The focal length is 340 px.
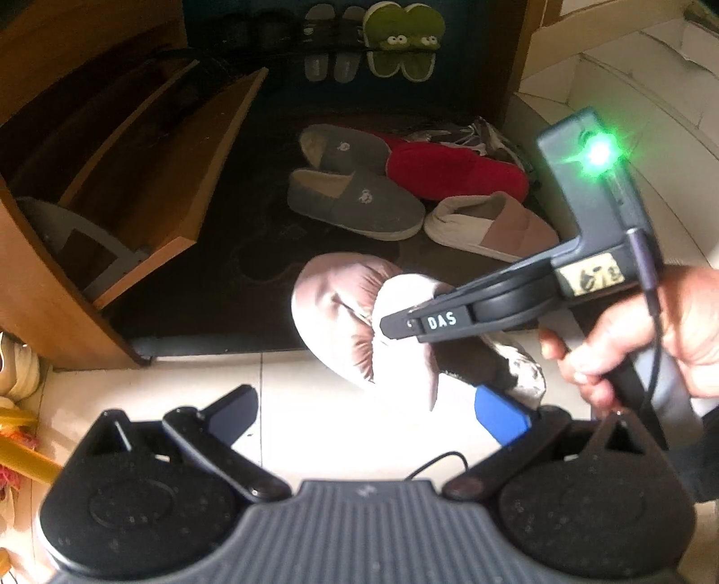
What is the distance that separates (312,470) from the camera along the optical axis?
1.240 ft

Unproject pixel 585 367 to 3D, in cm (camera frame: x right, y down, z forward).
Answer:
(10.9, 2.8, 14.0)

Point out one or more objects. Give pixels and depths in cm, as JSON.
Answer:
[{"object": "pink padded slipper", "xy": [332, 314], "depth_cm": 27.3}, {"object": "red slipper", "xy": [454, 173], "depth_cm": 54.4}, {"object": "dark mat", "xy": [216, 278], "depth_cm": 52.4}, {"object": "wooden shoe cabinet", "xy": [135, 157], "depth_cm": 52.3}, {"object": "matching pink slipper", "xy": [494, 225], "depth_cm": 52.6}]

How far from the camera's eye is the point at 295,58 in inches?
29.84

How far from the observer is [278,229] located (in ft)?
1.94

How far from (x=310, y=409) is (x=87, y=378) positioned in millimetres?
395

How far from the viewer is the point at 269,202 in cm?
63.5

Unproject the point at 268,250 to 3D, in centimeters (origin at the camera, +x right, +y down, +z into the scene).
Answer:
(-17.0, -10.5, 56.1)

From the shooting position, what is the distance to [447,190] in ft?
1.87

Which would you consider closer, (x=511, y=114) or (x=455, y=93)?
(x=511, y=114)

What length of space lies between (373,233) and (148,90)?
0.65 meters

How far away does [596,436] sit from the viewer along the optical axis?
0.07 m

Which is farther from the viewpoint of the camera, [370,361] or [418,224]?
[418,224]

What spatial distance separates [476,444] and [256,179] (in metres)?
0.67

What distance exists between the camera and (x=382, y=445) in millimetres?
400

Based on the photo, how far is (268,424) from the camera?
0.41m

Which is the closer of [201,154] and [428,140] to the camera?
[201,154]

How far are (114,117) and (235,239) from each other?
0.39 m
